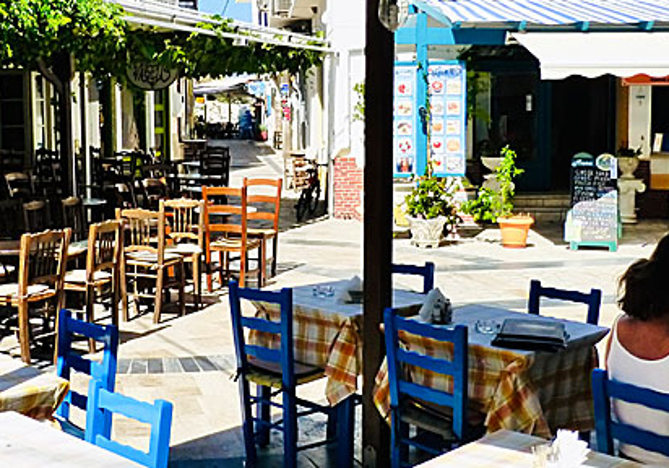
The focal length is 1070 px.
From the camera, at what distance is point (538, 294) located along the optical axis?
5.71m

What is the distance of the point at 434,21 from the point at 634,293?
479 inches

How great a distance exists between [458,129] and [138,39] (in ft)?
15.4

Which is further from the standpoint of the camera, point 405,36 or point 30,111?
point 30,111

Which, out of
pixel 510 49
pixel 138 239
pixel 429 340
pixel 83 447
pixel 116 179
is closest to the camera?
pixel 83 447

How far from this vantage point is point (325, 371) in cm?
537

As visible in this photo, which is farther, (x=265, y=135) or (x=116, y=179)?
(x=265, y=135)

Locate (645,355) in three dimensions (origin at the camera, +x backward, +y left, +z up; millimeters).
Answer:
(-3712, -1061, -413)

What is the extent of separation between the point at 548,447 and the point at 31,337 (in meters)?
5.78

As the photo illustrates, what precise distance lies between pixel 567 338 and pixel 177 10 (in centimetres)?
1073

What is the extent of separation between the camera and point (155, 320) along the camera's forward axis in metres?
8.92

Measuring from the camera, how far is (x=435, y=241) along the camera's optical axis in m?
14.0

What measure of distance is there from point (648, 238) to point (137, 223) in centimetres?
791

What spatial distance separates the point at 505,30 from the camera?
1472 cm

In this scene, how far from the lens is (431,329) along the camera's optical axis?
14.6 ft

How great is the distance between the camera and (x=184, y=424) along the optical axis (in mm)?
6097

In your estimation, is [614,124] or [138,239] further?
[614,124]

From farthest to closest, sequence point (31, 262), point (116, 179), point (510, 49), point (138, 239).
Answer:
point (510, 49), point (116, 179), point (138, 239), point (31, 262)

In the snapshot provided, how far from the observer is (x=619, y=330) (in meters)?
3.85

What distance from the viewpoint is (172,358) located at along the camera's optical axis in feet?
25.3

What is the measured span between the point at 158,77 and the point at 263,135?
136 feet

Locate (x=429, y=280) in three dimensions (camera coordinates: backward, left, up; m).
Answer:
(-6.24, -0.55, -0.27)

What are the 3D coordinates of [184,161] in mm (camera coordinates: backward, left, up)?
(-17132, 2433, 1170)
